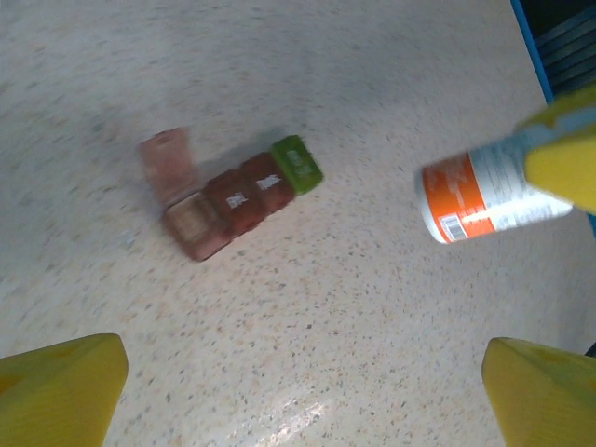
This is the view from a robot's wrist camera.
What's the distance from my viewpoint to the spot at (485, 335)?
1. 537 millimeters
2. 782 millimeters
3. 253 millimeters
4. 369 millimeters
4. 369 millimeters
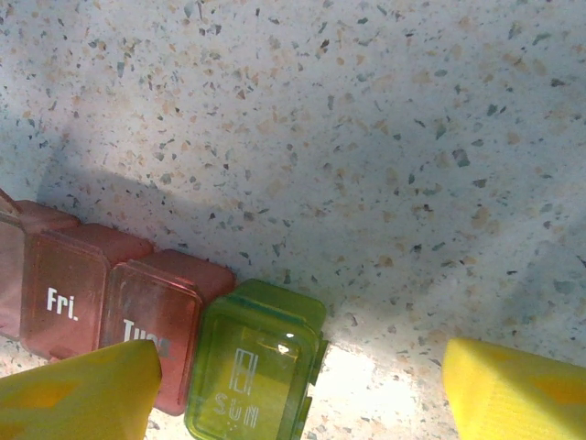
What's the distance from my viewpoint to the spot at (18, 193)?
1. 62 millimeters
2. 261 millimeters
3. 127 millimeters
3. 127 millimeters
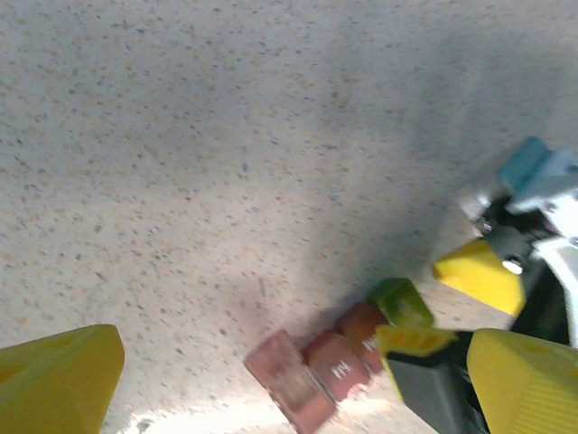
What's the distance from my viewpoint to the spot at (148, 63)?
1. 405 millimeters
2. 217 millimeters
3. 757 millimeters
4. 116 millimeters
2. 217 millimeters
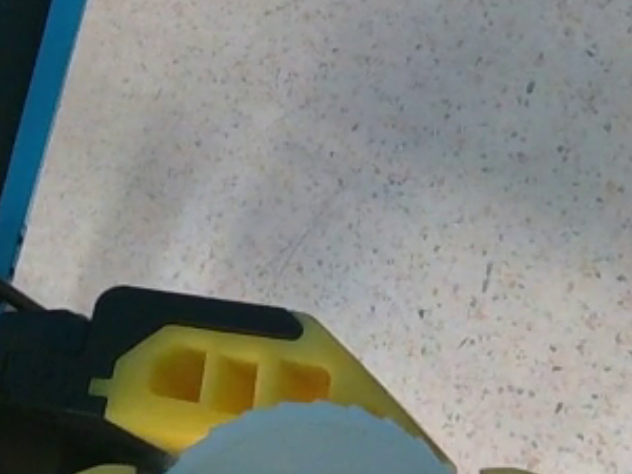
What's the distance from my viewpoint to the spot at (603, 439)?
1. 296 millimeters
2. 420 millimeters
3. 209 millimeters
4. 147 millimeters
1. 296 millimeters
